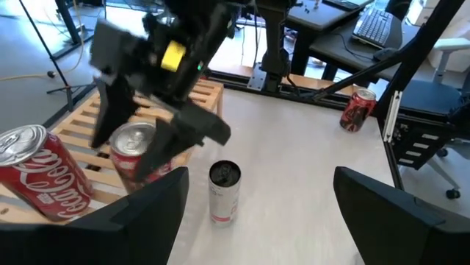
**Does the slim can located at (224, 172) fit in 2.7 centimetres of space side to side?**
No

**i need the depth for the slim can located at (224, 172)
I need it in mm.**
402 millimetres

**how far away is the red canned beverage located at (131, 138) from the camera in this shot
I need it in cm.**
25.6 centimetres

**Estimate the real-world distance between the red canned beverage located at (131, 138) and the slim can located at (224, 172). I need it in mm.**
183 millimetres

